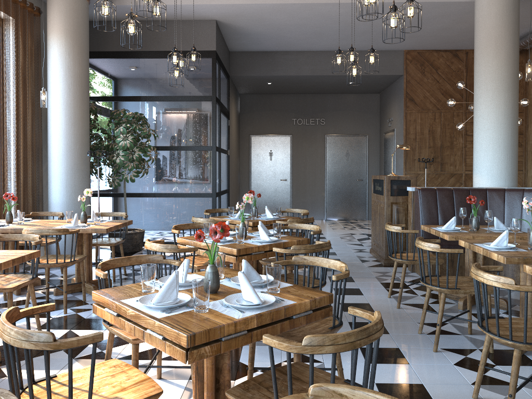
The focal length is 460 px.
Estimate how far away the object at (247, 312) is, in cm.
207.8
